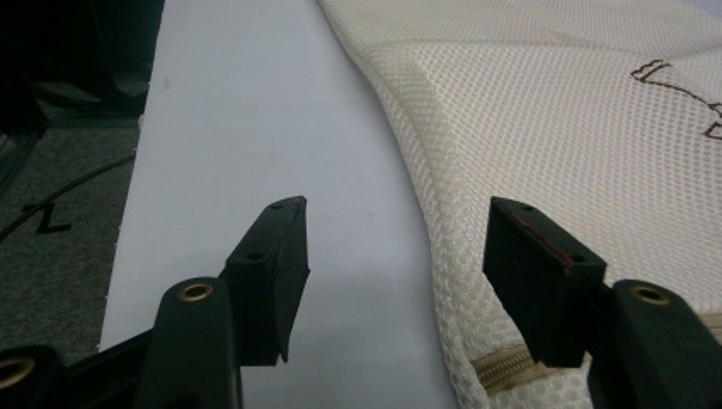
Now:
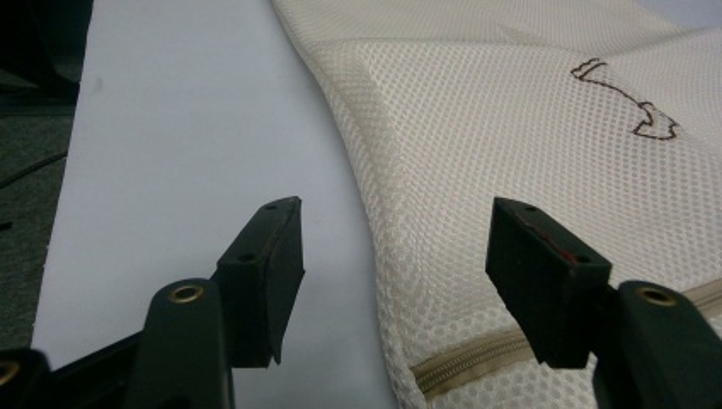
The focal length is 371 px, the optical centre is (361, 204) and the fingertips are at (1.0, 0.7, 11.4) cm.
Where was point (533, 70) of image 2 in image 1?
[590, 72]
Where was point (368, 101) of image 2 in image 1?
[423, 98]
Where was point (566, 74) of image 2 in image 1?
[625, 75]
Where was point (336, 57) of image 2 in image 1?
[389, 57]
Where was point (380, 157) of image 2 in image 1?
[435, 152]
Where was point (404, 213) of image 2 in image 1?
[462, 206]
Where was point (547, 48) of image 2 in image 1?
[604, 50]
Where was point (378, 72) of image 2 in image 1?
[432, 72]
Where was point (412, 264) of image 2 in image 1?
[471, 257]
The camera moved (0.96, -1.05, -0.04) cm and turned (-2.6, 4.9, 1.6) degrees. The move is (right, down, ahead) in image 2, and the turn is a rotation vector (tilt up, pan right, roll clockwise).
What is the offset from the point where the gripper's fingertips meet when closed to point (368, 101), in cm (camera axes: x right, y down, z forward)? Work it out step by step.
Match in image 1: (423, 98)
Lens distortion: small
Without the rotation = (423, 98) rotated by (2.6, -4.9, -1.6) degrees = (388, 79)
Shift in y = 79 − 101 = -22 px
Pixels from centre = 79 − 204 = -125 px
Depth = (focal length × move down − pixels from centre × move ahead) ÷ shift = (371 × (-1.05) − (-125) × (-0.04)) ÷ (-22) = (-389.55 − 5) ÷ (-22) = -394.55 ÷ (-22) = 17.9 cm
Right of the camera = (x − centre x) × depth ÷ focal length = (368 − 361) × 17.9 ÷ 371 = 0.3 cm
Down from the camera = (y − centre y) × depth ÷ focal length = (101 − 204) × 17.9 ÷ 371 = -5.0 cm
Offset = (right, down, depth) − fingertips = (0.3, -5.0, 17.9) − (1.0, 0.7, 11.4) = (-0.7, -5.7, 6.5) cm
If I closed now, would that point be between the fingertips? no
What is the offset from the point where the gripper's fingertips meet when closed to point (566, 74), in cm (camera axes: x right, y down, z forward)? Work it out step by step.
Match in image 1: (625, 75)
Lens distortion: small
Without the rotation = (625, 75) rotated by (2.6, -4.9, -1.6) degrees = (580, 57)
Shift in y = 57 − 74 = -17 px
Pixels from centre = 57 − 204 = -147 px
Depth = (focal length × move down − pixels from centre × move ahead) ÷ shift = (371 × (-1.05) − (-147) × (-0.04)) ÷ (-17) = (-389.55 − 5.88) ÷ (-17) = -395.43 ÷ (-17) = 23.3 cm
Right of the camera ≈ 13.0 cm
Down from the camera ≈ -8.3 cm
Offset = (right, down, depth) − fingertips = (13.0, -8.3, 23.3) − (1.0, 0.7, 11.4) = (12.0, -9.0, 11.9) cm
If I closed now, would that point be between the fingertips? no
